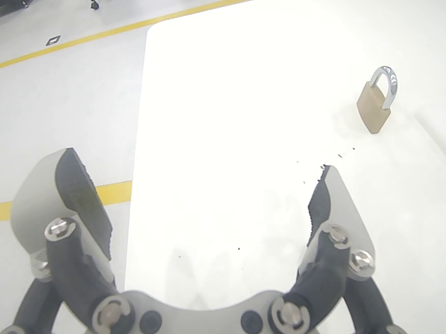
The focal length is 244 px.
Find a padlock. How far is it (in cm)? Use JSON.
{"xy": [376, 107], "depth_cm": 23.5}
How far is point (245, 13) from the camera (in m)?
0.415
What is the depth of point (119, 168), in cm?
116.2
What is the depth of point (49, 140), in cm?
139.2
